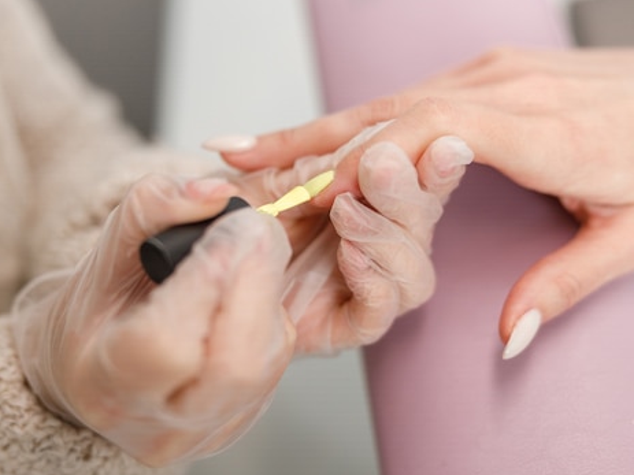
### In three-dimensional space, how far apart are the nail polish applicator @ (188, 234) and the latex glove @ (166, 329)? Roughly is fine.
4 centimetres

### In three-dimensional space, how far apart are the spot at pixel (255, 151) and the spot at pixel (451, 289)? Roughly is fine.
11 centimetres

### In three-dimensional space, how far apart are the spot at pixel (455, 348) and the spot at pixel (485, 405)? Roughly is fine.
3 centimetres

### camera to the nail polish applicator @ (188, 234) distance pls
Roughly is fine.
38 centimetres

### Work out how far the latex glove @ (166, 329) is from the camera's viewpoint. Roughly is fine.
35 centimetres

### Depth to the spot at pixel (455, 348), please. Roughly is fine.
47 centimetres

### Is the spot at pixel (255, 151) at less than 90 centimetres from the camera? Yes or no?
yes

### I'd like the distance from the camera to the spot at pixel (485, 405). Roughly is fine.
45 centimetres

